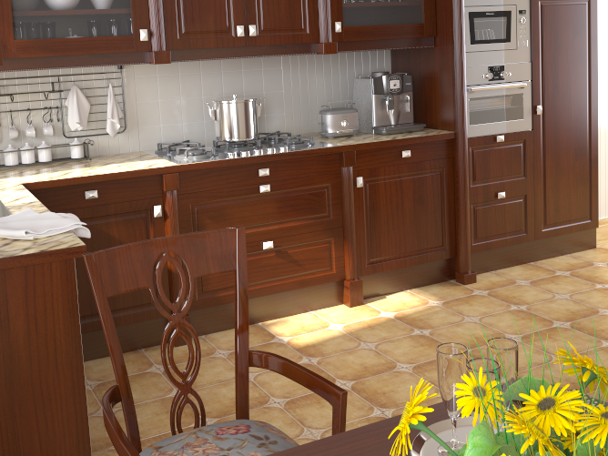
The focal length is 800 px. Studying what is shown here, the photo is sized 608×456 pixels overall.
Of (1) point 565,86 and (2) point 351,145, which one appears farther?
(1) point 565,86

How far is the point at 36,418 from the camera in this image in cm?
220

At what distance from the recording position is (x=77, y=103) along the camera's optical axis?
3.79 metres

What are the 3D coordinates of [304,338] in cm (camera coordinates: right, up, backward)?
(0, -49, -368)

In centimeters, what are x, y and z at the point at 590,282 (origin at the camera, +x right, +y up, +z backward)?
(149, -28, -423)

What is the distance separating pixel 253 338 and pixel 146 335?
0.48 meters

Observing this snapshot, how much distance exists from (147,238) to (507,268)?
2080mm

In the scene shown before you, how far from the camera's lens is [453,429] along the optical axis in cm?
112

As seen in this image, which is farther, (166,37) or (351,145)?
(351,145)

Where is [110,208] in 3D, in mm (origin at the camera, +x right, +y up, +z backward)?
(-825, 83, -3453)

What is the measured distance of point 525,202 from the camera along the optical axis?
4.52 meters

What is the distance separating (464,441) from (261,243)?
2.70 meters

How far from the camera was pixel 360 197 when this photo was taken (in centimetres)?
401

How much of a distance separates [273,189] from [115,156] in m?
0.80

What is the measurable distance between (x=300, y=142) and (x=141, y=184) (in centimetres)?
85

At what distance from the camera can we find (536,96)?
174 inches

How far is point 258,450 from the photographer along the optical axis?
148 cm

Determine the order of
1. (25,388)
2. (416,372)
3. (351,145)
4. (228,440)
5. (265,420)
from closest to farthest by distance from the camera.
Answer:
(228,440) → (25,388) → (265,420) → (416,372) → (351,145)

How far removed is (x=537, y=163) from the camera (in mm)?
4505

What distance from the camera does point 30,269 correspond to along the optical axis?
2.12 metres

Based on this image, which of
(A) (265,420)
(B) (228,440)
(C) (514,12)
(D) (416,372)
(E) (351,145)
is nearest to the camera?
(B) (228,440)

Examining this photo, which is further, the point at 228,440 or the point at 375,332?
the point at 375,332

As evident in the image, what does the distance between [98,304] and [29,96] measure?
8.23 feet
